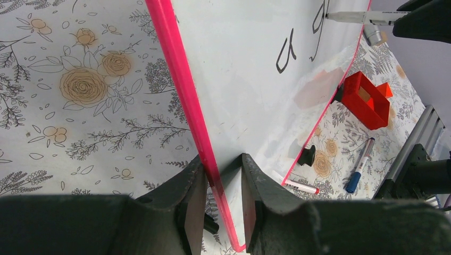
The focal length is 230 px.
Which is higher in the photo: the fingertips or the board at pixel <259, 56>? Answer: The board at pixel <259, 56>.
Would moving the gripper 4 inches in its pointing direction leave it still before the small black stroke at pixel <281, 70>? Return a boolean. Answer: False
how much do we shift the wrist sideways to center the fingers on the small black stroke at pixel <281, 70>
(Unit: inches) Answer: Right by 1.5 inches.
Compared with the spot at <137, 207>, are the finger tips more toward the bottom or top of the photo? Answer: Top.
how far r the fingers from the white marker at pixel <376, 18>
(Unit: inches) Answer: Roughly 6.4 inches.
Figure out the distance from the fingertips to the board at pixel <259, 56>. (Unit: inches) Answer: Roughly 2.7 inches.
